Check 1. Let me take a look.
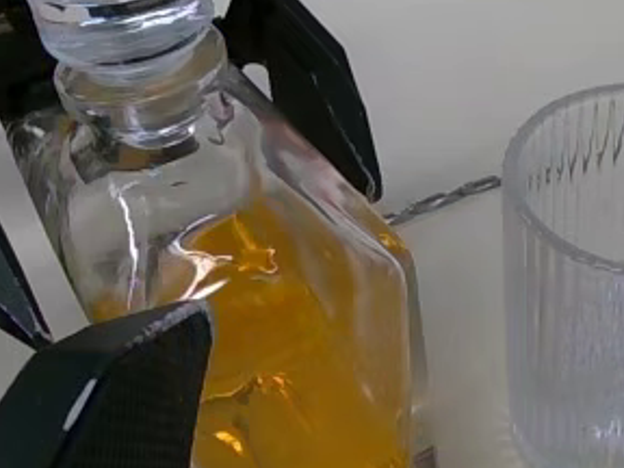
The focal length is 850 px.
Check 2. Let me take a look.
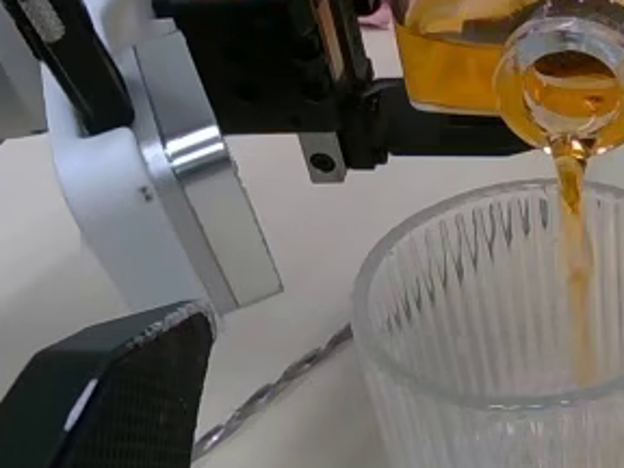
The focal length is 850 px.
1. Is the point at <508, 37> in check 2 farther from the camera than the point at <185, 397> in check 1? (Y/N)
Y
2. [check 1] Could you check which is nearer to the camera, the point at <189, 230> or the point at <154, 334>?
the point at <154, 334>
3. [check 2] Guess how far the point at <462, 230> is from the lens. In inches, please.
7.3 in
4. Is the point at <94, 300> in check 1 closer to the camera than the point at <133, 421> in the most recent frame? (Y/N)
N
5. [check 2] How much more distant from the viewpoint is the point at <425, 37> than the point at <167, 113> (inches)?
1.3 in
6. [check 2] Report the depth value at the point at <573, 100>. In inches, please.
6.2 in
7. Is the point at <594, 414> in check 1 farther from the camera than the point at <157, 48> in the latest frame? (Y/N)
Y
